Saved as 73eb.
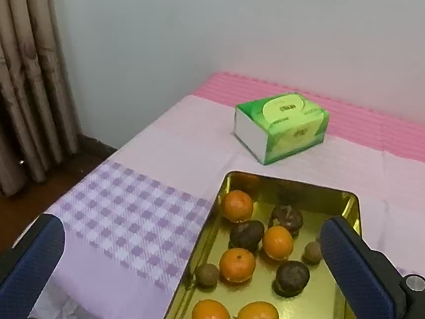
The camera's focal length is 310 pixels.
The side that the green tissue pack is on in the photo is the right.
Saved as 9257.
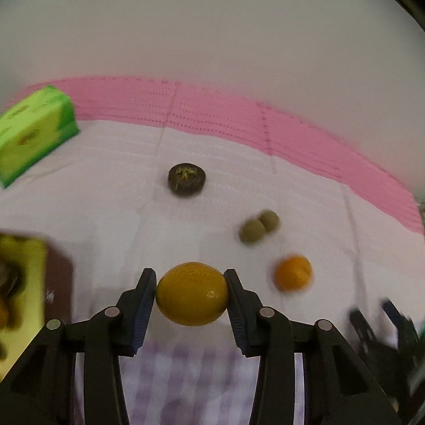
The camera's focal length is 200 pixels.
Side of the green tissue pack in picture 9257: left.
